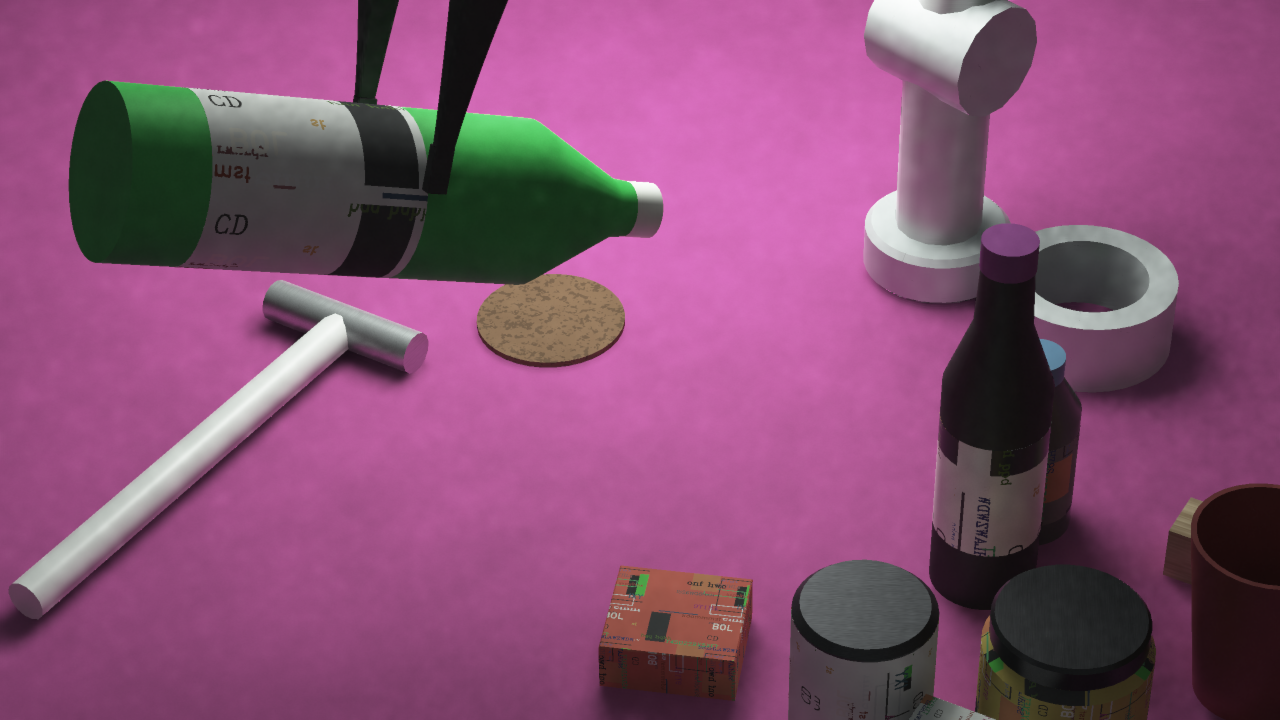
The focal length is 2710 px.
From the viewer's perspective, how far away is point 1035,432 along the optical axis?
1.440m

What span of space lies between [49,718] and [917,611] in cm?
47.2

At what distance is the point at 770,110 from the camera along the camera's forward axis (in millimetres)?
1924

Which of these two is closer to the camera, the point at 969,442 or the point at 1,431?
the point at 969,442

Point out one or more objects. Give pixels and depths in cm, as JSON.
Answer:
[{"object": "coaster", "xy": [551, 321], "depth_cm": 172.2}, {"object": "bottle", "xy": [333, 189], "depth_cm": 132.2}]

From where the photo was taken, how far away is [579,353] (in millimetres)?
1695

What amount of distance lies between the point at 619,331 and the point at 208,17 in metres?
0.511

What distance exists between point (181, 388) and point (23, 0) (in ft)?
1.694

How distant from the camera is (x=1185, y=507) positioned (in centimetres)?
152.6

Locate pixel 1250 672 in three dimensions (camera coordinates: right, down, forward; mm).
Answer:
(317, 162, 1407)

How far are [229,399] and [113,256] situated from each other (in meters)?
0.346

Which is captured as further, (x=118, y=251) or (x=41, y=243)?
(x=41, y=243)

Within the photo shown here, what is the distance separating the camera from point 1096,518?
157.0 centimetres

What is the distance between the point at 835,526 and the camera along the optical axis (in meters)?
1.568

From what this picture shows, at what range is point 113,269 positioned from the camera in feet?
5.842

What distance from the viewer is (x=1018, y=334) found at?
55.57 inches

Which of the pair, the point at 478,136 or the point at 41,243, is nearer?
the point at 478,136

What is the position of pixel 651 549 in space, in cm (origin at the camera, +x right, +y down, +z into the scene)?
(0.7, 10.9, 155.4)
